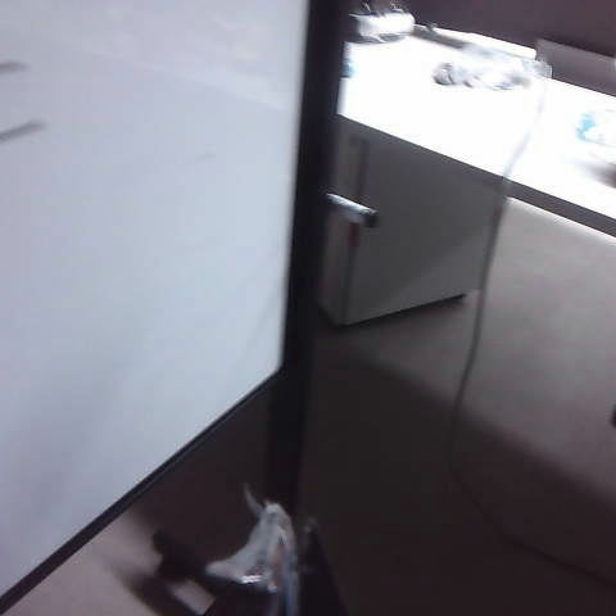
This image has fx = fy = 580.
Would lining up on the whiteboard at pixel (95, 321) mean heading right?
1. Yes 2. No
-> 2
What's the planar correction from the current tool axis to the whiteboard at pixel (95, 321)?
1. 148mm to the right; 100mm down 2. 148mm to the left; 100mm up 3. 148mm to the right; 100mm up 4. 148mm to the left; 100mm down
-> 4
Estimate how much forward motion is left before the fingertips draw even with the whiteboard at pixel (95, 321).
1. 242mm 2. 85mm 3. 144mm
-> 1
